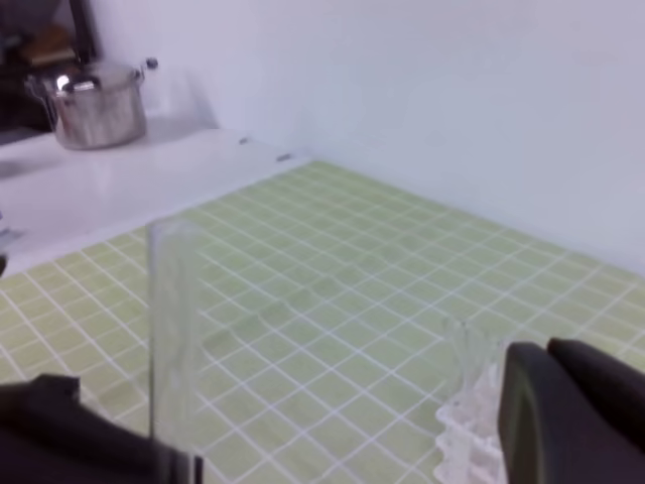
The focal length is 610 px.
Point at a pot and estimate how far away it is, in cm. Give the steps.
Location: (93, 101)
Edges: (48, 114), (140, 99)
Size in pixels = √((140 - 48)² + (114 - 99)²) = 93 px
Real size ≈ 18.9 cm
Depth = focal length × real size / size in pixels = 610 × 18.9 / 93 = 124.0 cm
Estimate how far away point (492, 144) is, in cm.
85.2
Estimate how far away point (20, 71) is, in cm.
167.9
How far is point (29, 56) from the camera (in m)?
1.75
